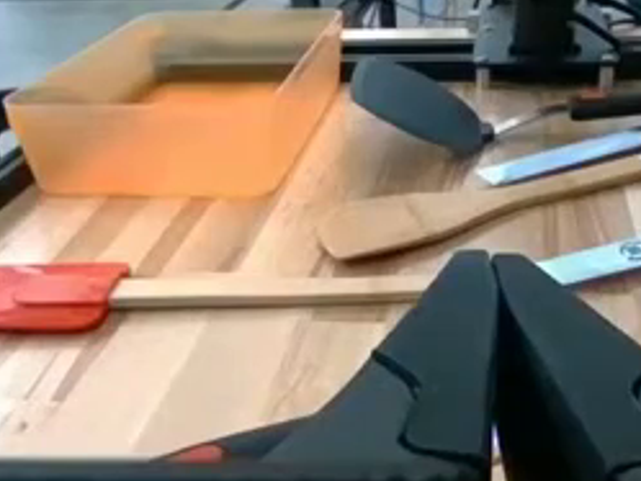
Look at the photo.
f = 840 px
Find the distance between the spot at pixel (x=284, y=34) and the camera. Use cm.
~76.4 cm.
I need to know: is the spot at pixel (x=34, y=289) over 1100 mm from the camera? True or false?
False.
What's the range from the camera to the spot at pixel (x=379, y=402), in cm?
~6.9 cm.
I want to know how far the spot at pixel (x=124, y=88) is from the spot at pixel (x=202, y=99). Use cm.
~6.6 cm.
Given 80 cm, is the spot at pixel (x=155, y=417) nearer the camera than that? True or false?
True.
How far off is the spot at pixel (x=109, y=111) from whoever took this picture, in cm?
~55.3 cm.
